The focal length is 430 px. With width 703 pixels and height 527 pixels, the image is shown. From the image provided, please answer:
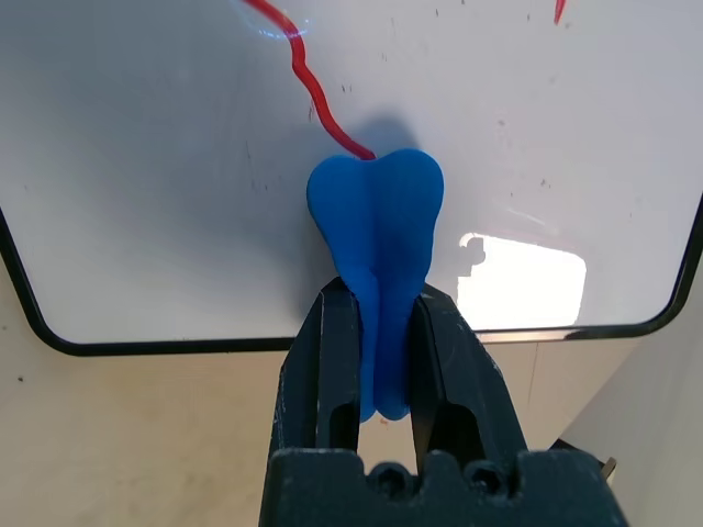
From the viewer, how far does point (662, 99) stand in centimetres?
11.9

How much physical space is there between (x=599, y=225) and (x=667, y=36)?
0.053 metres

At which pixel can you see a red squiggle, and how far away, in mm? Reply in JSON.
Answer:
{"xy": [314, 91], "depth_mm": 120}

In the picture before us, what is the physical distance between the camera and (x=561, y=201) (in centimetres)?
13.1

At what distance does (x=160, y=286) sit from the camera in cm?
14.5

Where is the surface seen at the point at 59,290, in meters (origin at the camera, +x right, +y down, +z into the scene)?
(-0.097, 0.009, 0.145)

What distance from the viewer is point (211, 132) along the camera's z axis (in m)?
0.125

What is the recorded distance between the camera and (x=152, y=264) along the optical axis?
0.142 m

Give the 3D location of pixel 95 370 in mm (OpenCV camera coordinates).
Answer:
(-92, 40, 158)

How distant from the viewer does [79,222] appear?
0.136 meters

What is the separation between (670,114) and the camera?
0.397 feet

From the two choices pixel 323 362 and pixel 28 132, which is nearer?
pixel 323 362

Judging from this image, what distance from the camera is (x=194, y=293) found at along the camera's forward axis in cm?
14.6

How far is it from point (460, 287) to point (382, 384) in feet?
0.163

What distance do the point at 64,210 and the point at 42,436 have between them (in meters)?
0.087

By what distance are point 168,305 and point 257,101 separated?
0.075m
